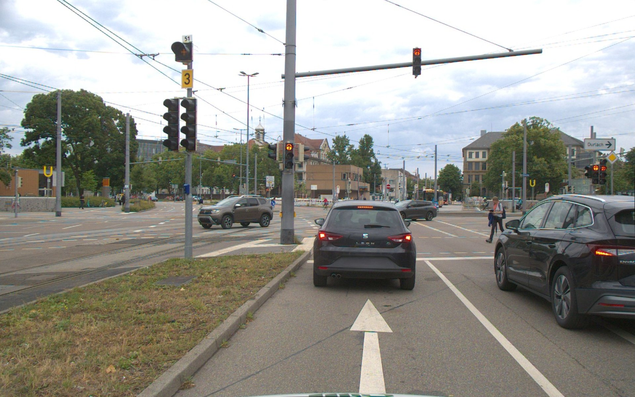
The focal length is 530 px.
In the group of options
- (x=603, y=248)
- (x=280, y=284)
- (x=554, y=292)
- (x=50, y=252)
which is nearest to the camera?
(x=603, y=248)

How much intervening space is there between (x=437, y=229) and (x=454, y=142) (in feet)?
44.7

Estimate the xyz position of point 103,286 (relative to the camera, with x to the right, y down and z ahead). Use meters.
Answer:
(-3.56, 1.40, 8.65)

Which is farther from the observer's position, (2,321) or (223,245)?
(223,245)

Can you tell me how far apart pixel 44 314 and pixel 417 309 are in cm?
476

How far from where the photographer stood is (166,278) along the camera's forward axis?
917cm

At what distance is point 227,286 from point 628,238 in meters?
5.56

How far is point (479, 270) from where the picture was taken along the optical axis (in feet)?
38.7

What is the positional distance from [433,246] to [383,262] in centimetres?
1006

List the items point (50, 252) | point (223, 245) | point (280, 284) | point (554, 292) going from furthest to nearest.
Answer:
point (223, 245) → point (50, 252) → point (280, 284) → point (554, 292)

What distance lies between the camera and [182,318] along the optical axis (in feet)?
20.5

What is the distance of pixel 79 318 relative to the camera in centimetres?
627

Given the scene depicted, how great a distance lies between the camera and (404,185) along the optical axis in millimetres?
68691

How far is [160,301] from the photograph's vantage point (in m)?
7.12

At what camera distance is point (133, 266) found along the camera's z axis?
11726mm

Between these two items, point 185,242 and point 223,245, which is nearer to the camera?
point 223,245

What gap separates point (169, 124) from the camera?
11.4 metres

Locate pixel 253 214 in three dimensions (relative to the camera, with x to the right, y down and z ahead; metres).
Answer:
(-3.67, 0.97, 28.33)

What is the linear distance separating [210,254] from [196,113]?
4.21 meters

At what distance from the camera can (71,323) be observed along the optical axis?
19.3 feet

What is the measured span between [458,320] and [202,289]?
3799mm

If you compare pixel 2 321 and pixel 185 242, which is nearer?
pixel 2 321

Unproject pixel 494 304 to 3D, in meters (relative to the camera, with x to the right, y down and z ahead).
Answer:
(2.53, 1.53, 7.85)
